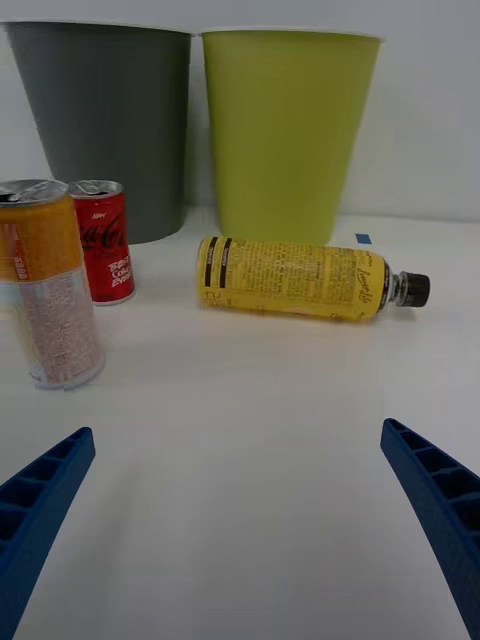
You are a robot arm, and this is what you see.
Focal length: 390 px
how wide the bottle at x=332, y=283 is? Reply in plain English.
That'd be about 2.4 inches.
What is the longest measurement of the bottle at x=332, y=283? Reply in plain English.
About 8.0 inches.
When you look at this photo, can you tell me which of the two, the red can or the gray bin at x=125, y=105, is positioned farther away from the camera that took it? Reply in plain English.
I think the gray bin.
What depth would a depth sensor at the camera report for the bottle at x=332, y=283? Reply in plain English.
Close to 13.1 inches.
